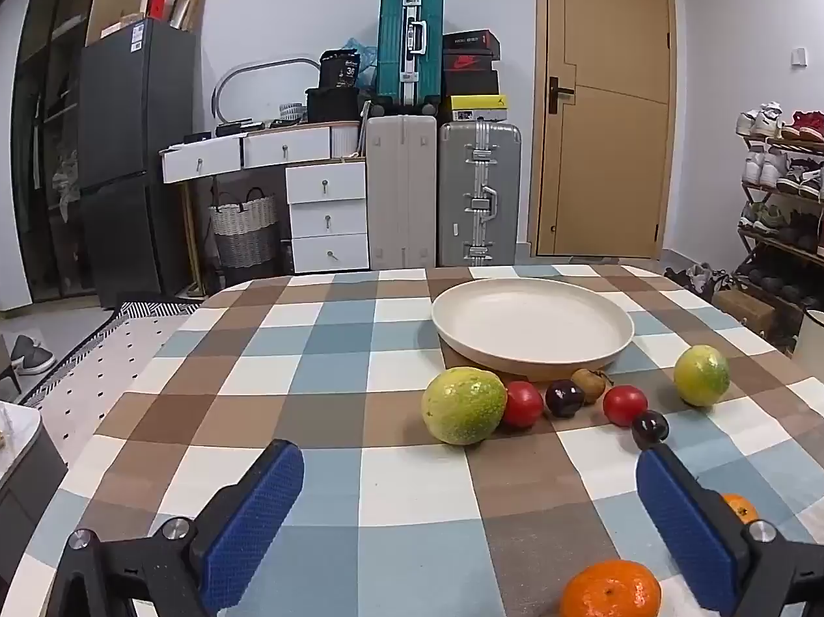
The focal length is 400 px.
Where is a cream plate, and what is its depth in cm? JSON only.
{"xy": [532, 318], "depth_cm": 42.5}
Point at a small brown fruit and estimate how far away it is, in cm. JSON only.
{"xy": [589, 384], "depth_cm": 28.5}
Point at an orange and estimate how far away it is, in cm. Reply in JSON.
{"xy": [610, 604], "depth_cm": 11.9}
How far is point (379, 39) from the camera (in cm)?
132.7
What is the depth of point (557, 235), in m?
2.29
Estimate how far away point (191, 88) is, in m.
1.48
